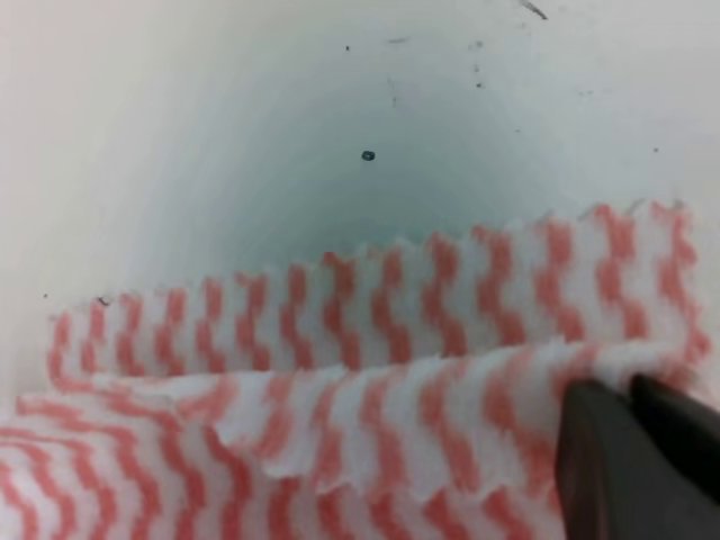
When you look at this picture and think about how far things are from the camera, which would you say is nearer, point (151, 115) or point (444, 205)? Point (444, 205)
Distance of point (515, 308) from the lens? 0.174 m
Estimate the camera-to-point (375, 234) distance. 0.196 m
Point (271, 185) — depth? 0.211 m
